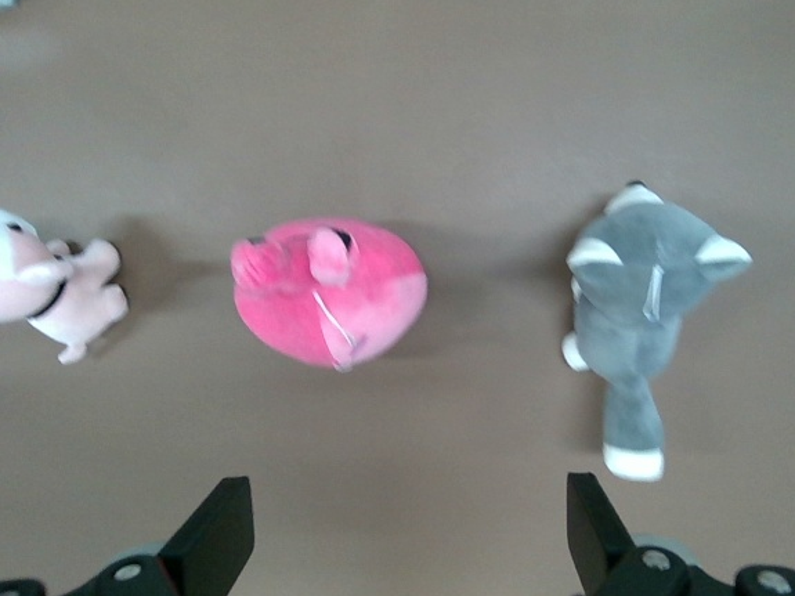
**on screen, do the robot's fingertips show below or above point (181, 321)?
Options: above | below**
below

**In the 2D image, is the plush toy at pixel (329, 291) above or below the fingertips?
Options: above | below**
above

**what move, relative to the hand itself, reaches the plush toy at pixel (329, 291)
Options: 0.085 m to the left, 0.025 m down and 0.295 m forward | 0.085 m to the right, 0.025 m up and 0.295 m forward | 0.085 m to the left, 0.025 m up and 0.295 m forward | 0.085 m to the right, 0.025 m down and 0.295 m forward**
0.085 m to the left, 0.025 m up and 0.295 m forward

